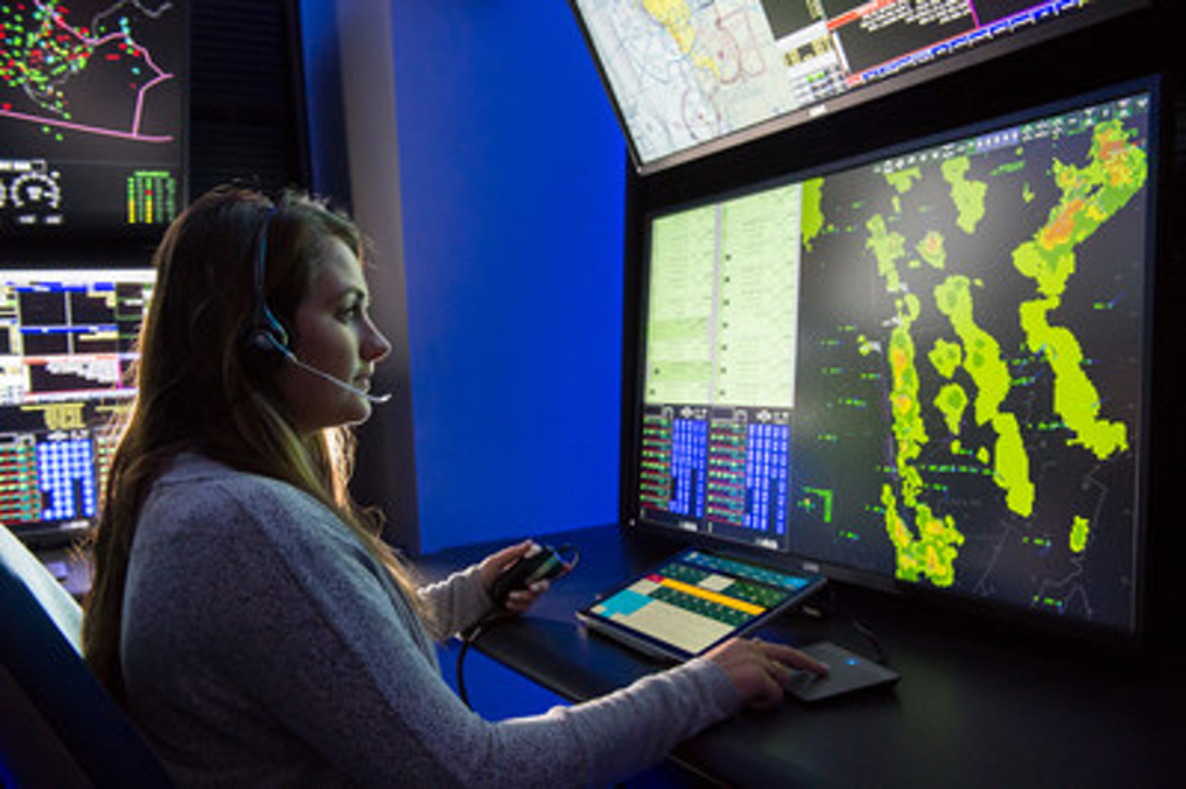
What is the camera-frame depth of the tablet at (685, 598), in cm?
93.1
